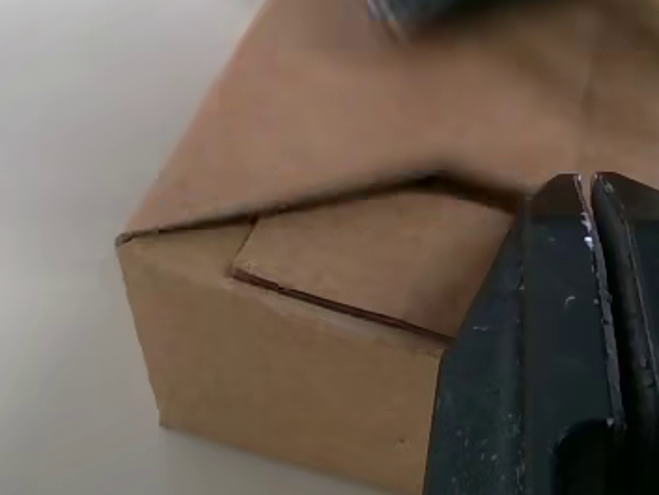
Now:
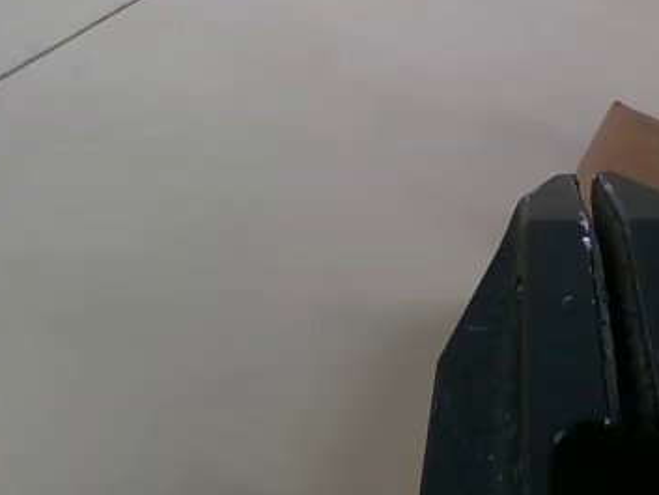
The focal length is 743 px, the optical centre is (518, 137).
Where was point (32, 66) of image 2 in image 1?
out of view
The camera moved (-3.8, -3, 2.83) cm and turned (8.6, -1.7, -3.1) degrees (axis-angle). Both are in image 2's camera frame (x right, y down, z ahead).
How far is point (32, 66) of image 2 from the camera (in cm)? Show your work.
Match in image 1: out of view, so can't triangulate
Depth by eye ≈ 20.1 cm
